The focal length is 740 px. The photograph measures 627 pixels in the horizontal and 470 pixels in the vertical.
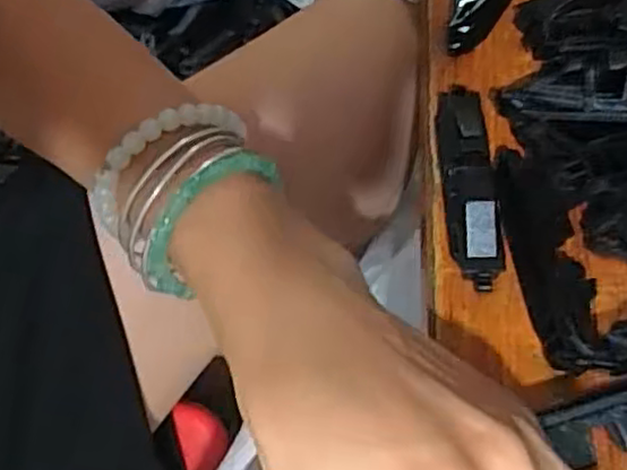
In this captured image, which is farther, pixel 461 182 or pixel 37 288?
pixel 37 288

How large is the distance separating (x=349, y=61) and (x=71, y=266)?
162 millimetres

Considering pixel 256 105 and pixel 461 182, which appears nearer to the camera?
pixel 461 182

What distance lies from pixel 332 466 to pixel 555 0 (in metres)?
0.214

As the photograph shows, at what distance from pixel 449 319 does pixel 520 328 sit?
0.024 metres

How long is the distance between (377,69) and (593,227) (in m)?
0.125

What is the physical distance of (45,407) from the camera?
37.8 centimetres

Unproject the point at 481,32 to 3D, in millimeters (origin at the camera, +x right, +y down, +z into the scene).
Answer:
(71, -86, 302)

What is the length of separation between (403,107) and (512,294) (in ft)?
0.391

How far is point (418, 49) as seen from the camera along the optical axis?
0.338 m

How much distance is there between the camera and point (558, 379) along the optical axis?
9.78 inches

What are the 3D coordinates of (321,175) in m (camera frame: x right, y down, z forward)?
(0.004, -0.029, 0.348)

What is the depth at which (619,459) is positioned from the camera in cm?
23.8

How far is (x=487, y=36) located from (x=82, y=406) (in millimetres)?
266

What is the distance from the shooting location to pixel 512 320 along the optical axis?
0.257 meters

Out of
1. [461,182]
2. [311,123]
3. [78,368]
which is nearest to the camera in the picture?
[461,182]

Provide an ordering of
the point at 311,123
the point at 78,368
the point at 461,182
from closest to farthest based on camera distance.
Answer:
the point at 461,182 → the point at 311,123 → the point at 78,368

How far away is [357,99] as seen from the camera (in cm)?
33.5

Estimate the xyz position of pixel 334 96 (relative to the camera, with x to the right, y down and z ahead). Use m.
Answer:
(0.010, -0.065, 0.335)

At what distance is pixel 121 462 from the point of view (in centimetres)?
40.2

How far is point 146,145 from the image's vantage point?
0.808 feet

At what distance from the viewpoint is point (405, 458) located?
175 millimetres
